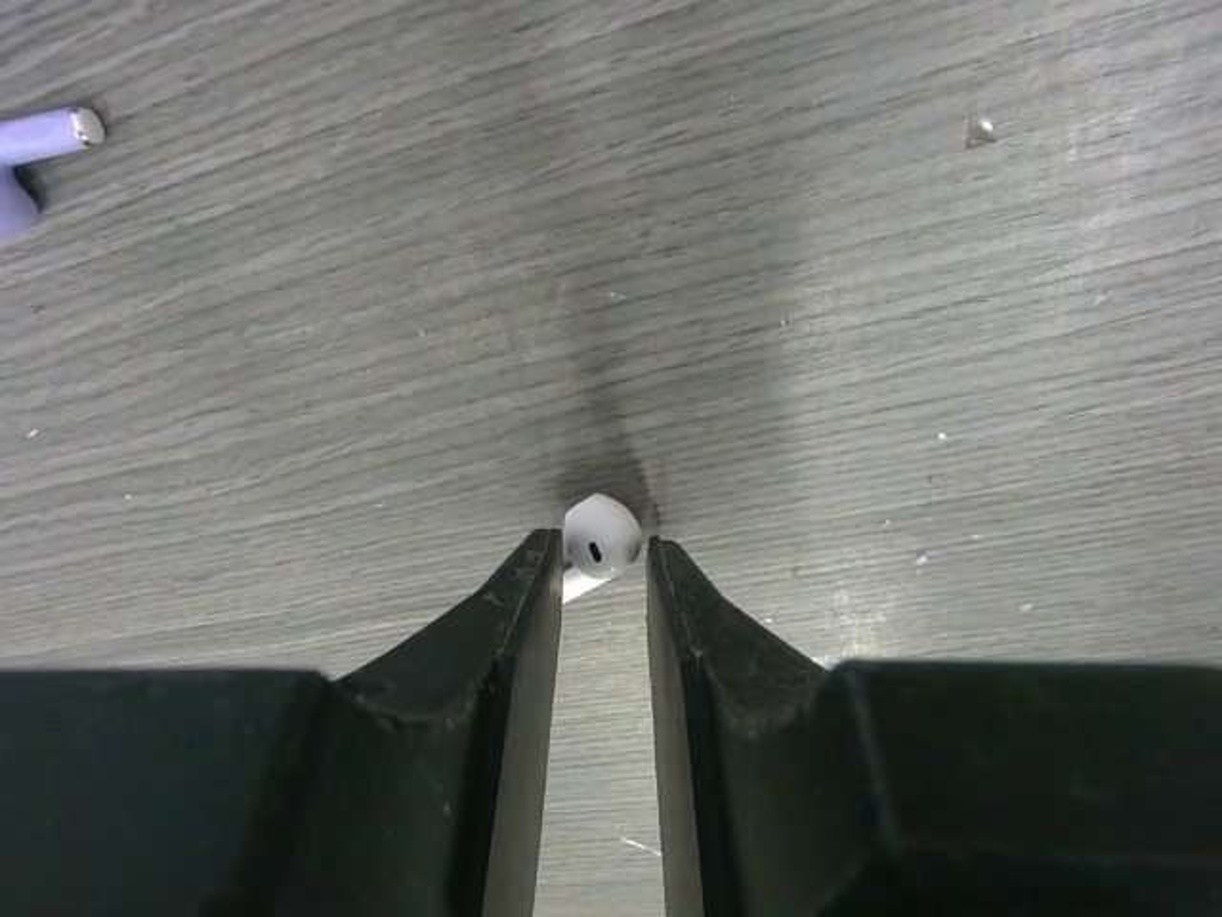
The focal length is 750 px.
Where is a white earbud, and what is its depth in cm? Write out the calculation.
Pixel: (600, 533)
Edges: (571, 507), (610, 580)
Size in the image = √((610 - 571)² + (580 - 507)²) = 83 px
Real size ≈ 1.7 cm
Depth = focal length × real size / size in the image = 750 × 1.7 / 83 = 15.4 cm
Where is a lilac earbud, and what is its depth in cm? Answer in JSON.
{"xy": [42, 142], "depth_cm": 11.7}
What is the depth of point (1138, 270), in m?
0.12
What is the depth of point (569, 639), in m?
0.17
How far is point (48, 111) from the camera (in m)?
0.12
